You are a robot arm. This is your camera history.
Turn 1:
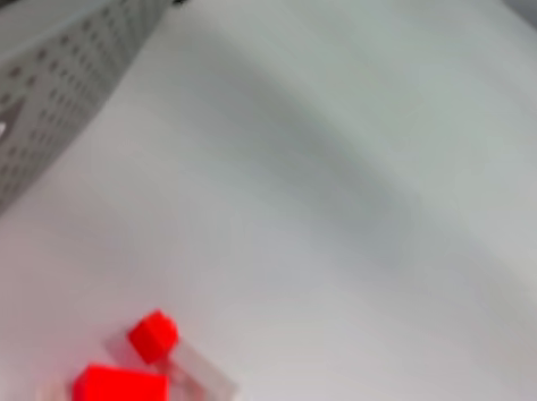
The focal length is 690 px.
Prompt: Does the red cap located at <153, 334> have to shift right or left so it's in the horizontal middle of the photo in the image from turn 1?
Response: Right.

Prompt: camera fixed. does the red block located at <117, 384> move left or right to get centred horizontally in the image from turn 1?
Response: Right.

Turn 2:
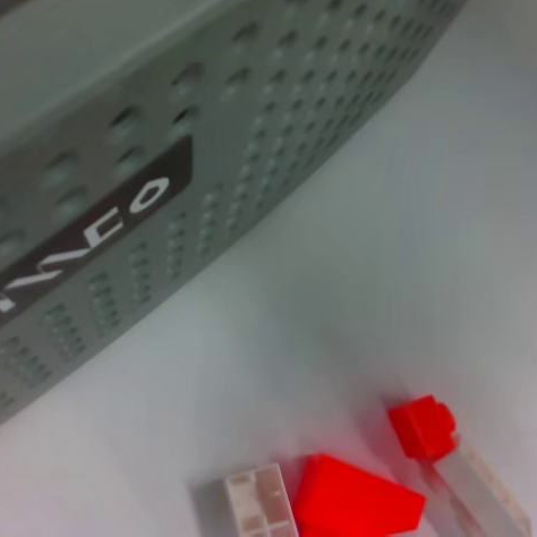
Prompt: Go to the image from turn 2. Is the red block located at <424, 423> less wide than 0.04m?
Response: Yes.

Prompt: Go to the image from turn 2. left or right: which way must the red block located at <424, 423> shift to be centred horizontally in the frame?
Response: Left.

